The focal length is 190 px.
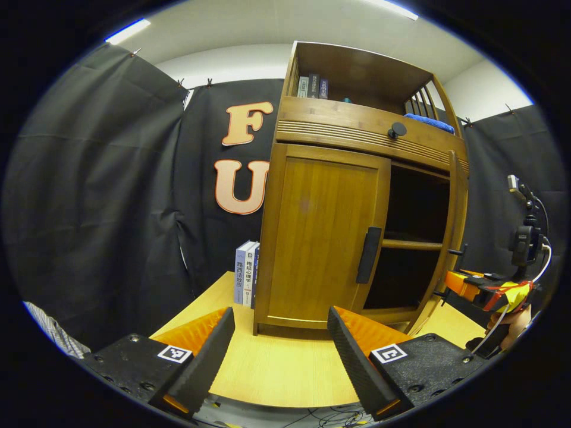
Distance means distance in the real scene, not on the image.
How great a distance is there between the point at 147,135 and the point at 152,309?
0.98 metres

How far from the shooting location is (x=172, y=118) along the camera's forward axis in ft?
2.62

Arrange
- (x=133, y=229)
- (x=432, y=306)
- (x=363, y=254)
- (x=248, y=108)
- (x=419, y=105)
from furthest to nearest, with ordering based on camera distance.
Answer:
1. (x=248, y=108)
2. (x=133, y=229)
3. (x=419, y=105)
4. (x=432, y=306)
5. (x=363, y=254)

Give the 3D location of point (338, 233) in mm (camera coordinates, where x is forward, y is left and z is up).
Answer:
(391, -112, -46)

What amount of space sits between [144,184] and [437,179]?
43.86 inches

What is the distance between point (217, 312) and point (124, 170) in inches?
31.64

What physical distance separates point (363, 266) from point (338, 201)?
163 mm

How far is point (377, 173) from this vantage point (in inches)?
14.71

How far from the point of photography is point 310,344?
439 millimetres

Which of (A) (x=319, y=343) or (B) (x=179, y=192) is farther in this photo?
(B) (x=179, y=192)

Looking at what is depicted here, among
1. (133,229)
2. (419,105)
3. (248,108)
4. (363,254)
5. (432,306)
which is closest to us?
(363,254)

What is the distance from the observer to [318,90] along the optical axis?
53.2 cm

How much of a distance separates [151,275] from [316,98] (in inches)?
41.35

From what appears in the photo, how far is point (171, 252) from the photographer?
84.7 centimetres

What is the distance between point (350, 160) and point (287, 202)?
169mm

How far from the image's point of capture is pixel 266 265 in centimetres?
40.4

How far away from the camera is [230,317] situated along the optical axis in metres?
0.13

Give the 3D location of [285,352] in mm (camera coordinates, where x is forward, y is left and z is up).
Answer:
(398, -1, -438)

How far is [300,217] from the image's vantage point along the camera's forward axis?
39.2cm

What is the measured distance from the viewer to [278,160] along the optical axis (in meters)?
0.38

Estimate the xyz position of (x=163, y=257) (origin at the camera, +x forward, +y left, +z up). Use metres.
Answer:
(0.802, 0.623, -0.251)

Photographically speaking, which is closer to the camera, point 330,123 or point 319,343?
point 330,123

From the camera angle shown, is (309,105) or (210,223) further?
(210,223)
